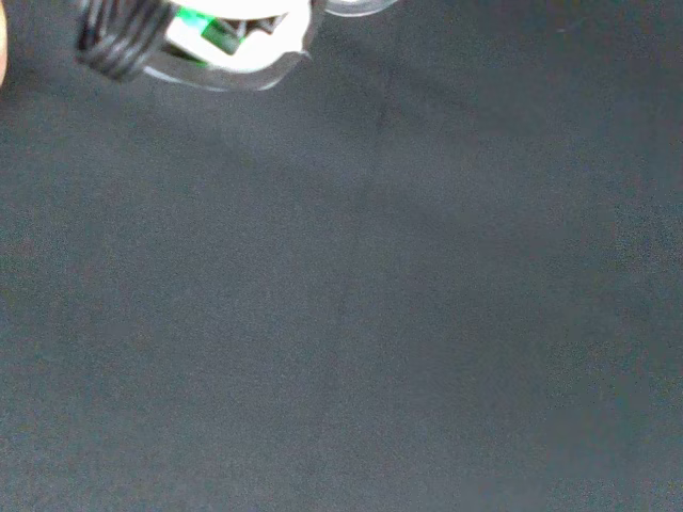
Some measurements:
Work out whether the surface at (619,161) or the surface at (375,64) is the more distant one. Return JSON.
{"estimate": "surface at (619,161)"}

Seen from the camera, which is farther off, the surface at (633,424) or the surface at (209,243)? Return JSON.
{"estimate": "surface at (633,424)"}

quick q: the surface at (664,221) farther from cam than the surface at (473,107)? Return JSON.
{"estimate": true}

Checking: how far is the surface at (397,25) from my camera right now (cm)? Return JSON.
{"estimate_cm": 38.1}

Now find how far the surface at (209,243) is from the surface at (633,424). Give it in cm. Return JSON.
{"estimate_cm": 30.0}

Not the pixel distance, the real one: how far is the surface at (619,161) from the surface at (397,25) (cm)? Return JSON.
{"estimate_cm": 18.9}

